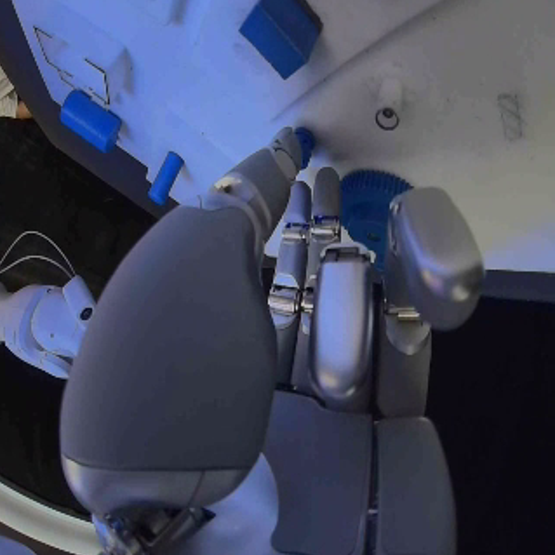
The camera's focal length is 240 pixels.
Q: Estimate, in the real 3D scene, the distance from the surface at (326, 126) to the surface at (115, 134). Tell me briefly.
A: roughly 20.7 centimetres
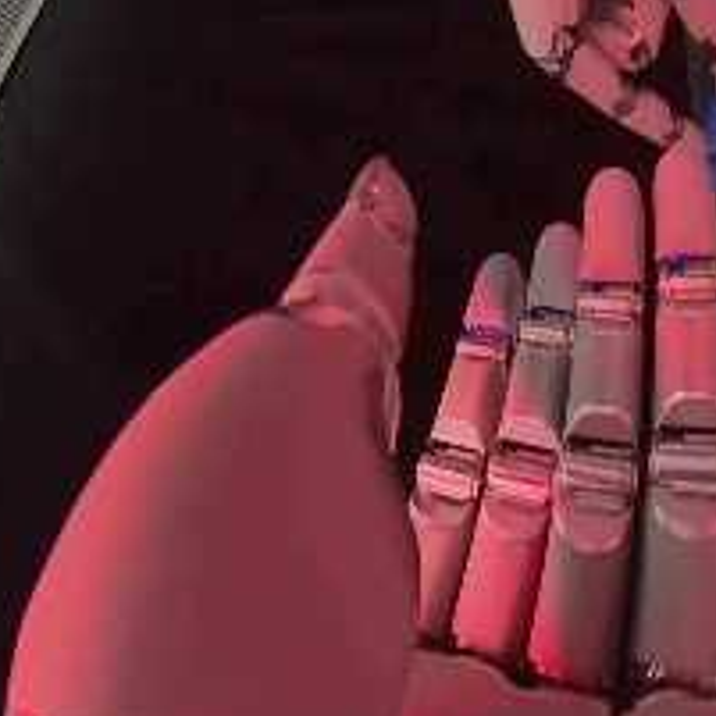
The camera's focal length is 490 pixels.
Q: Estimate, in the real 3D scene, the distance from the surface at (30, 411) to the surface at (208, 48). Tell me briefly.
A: roughly 65.6 centimetres
